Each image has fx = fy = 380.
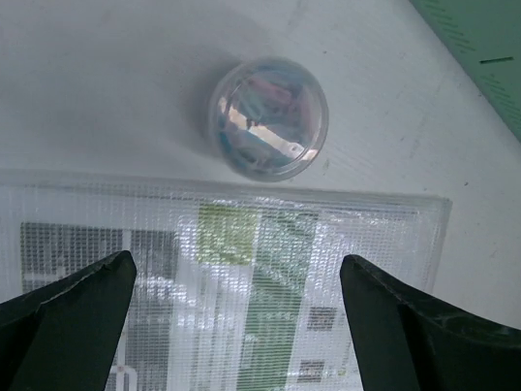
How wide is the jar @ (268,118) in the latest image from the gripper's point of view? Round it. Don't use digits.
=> six centimetres
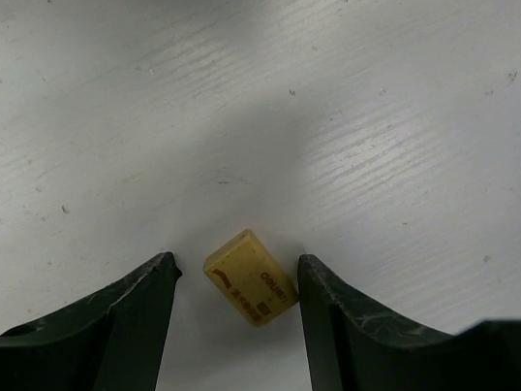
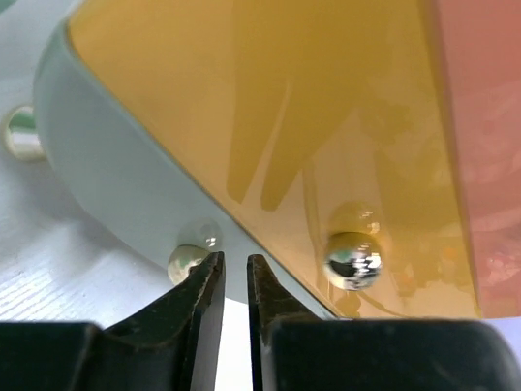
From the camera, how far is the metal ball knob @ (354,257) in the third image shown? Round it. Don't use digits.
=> thirteen centimetres
